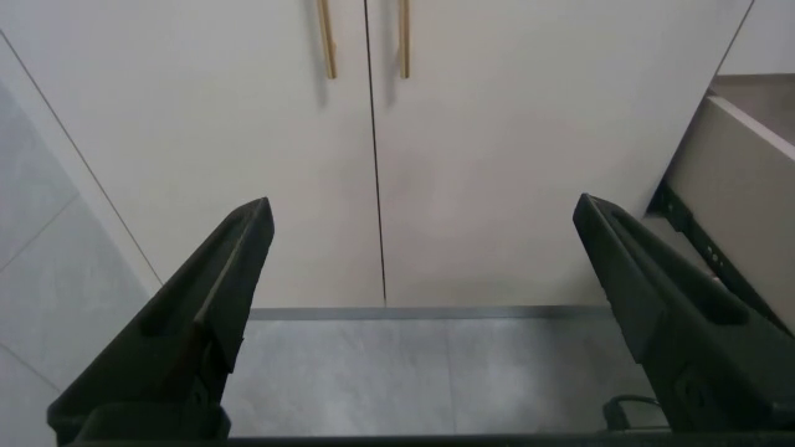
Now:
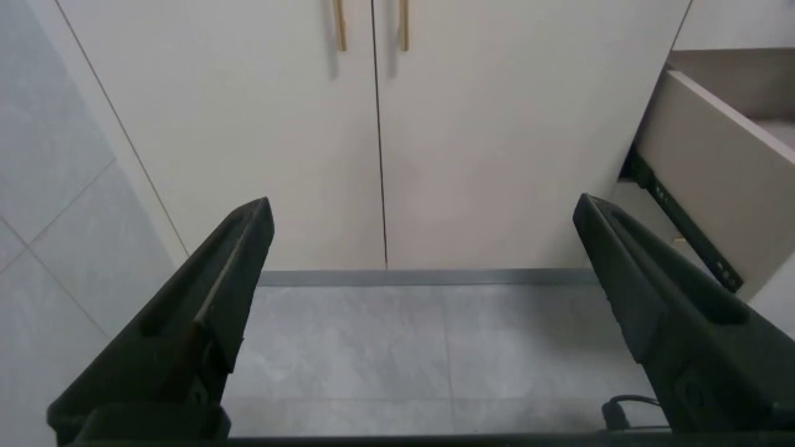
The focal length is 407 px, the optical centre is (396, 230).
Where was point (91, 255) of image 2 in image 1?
[48, 307]
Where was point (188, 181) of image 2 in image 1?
[161, 218]
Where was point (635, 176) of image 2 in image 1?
[668, 214]
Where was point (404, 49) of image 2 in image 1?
[404, 76]
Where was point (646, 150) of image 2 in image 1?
[682, 188]
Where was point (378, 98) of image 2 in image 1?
[374, 128]
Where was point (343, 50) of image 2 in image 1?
[333, 76]
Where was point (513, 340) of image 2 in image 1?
[524, 384]
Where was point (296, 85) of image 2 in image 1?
[279, 114]
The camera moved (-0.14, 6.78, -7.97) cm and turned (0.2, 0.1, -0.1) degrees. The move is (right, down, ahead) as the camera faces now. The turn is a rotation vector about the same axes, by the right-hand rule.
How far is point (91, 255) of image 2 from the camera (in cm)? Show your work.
In image 1: (48, 307)
Lens distortion: small
With the camera's turn undone = (48, 307) rotated by (-0.2, -0.1, 0.1) degrees = (46, 308)
Parallax in y = 308 - 255 = 53 px
Pixels from centre = 308 - 230 = 78 px
Depth = (focal length · move down - pixels from centre · move ahead) / parallax = (407 · 6.78 - 78 · (-7.97)) / 53 = (2759.46 - (-621.66)) / 53 = 3381.12 / 53 = 63.8 cm
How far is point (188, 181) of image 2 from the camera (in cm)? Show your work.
In image 1: (161, 218)
Lens distortion: small
With the camera's turn undone = (161, 218) rotated by (-0.2, -0.1, 0.1) degrees = (160, 219)
Parallax in y = 219 - 181 = 38 px
Pixels from centre = 219 - 230 = -11 px
Depth = (focal length · move down - pixels from centre · move ahead) / parallax = (407 · 6.78 - (-11) · (-7.97)) / 38 = (2759.46 - 87.67) / 38 = 2671.79 / 38 = 70.3 cm
